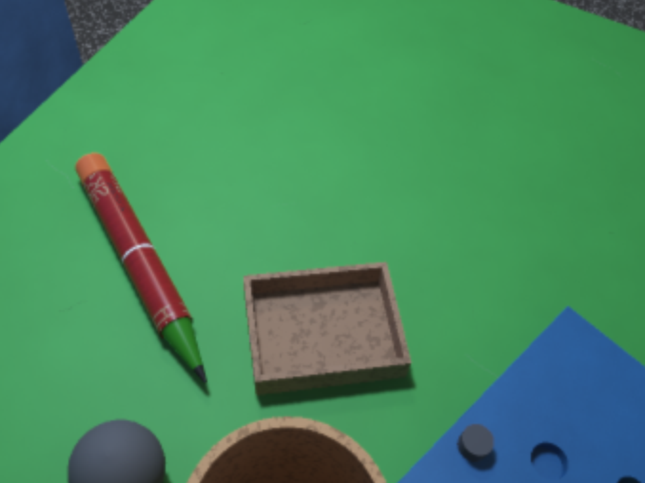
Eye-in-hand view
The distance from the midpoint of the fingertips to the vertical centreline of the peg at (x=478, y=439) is 0.099 metres.
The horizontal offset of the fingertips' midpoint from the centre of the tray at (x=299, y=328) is 0.114 metres.
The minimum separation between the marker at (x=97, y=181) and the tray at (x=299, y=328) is 0.021 metres.
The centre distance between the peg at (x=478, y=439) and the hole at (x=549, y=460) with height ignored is 0.033 metres.
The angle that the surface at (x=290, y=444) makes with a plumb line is 1°.
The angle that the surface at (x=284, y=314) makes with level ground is 0°.
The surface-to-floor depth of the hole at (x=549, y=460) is 0.007 metres.
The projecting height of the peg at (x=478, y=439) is 0.009 metres.
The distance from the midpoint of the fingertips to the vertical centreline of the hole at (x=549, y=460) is 0.125 metres.
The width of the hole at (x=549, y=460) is 0.016 metres.
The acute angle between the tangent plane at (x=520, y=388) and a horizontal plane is 0°.
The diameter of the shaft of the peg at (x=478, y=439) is 0.014 metres.
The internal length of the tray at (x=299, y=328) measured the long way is 0.066 metres.
